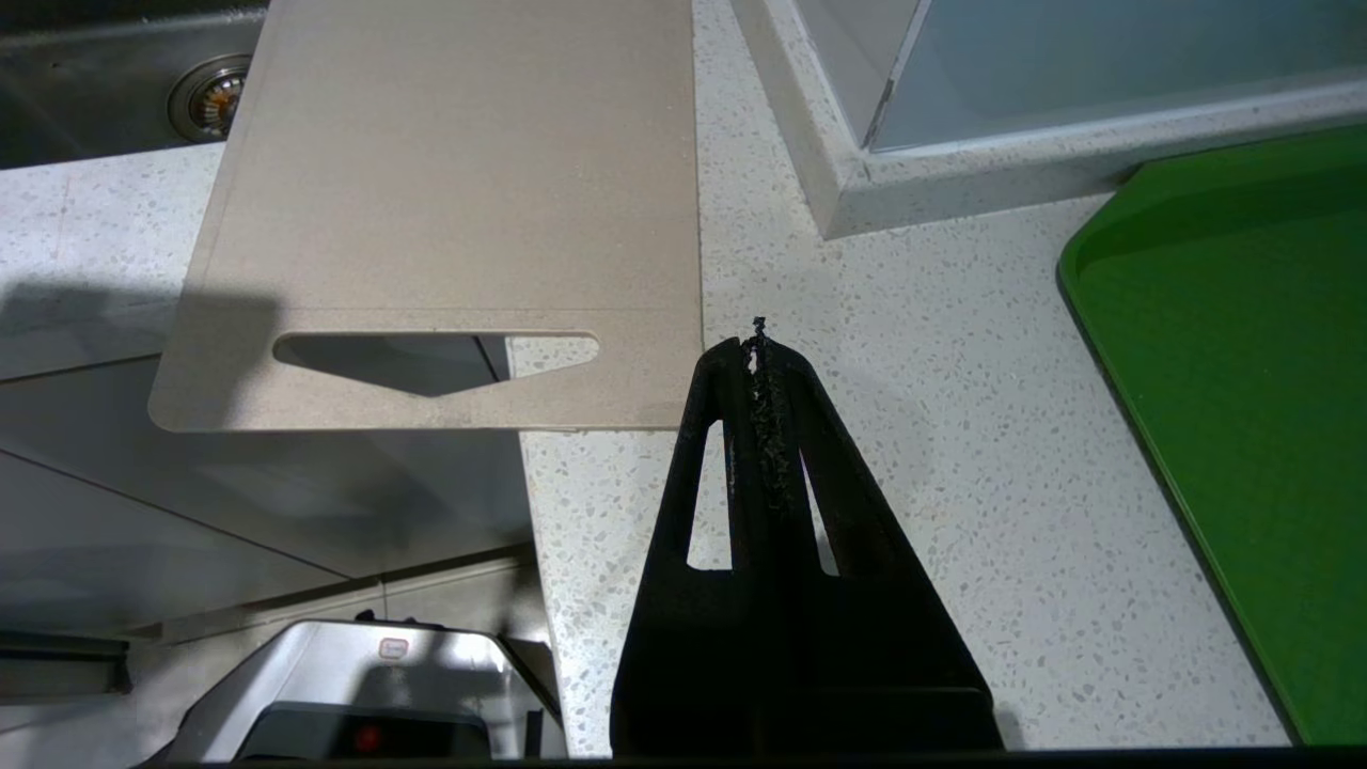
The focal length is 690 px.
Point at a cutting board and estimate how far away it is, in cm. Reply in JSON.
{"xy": [460, 204], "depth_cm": 35.1}
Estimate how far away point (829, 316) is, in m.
0.336
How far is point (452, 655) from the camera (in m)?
0.851
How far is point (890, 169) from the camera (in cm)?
32.6
